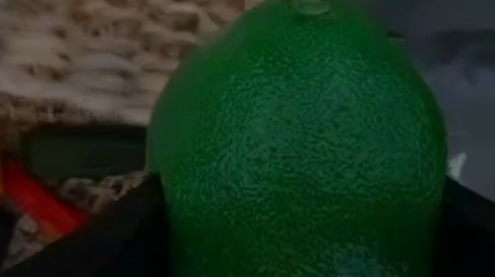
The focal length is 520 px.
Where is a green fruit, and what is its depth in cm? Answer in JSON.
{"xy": [296, 147], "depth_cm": 8.4}
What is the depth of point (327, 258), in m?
0.09
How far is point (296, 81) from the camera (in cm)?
8.6
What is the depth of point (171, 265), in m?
0.09
